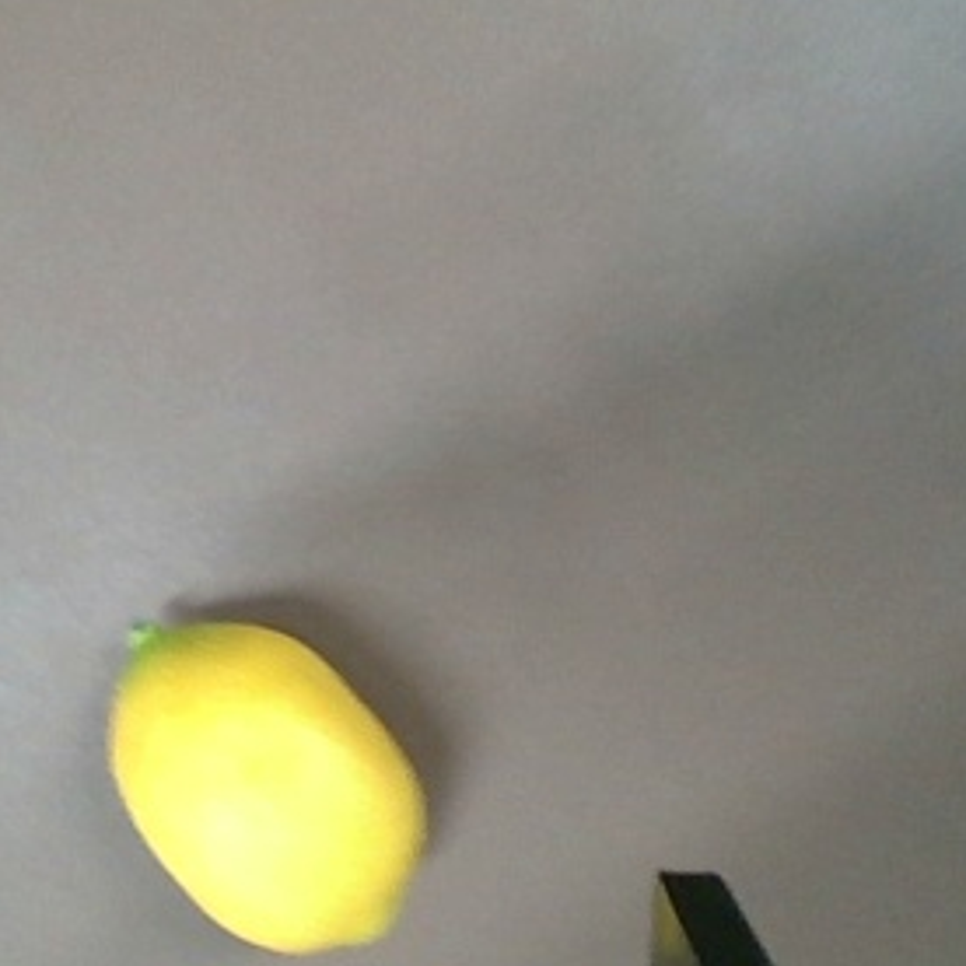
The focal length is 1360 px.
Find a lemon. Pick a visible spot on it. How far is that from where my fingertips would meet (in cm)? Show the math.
Where the fingertips would meet: at (254, 937), depth ≈ 16.4 cm
Lemon: at (271, 792), depth ≈ 31.0 cm
Ahead = object depth - fingertip depth = 31.0 - 16.4 = 14.6 cm
Right of the fingertips ≈ -0.5 cm
Down from the fingertips ≈ 2.2 cm
Distance = sqrt(ahead^2 + right^2 + down^2) = sqrt(14.6^2 + (-0.5)^2 + 2.2^2) = 14.8 cm
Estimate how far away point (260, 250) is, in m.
0.363
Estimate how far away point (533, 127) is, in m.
0.360
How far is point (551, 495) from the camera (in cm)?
36.1
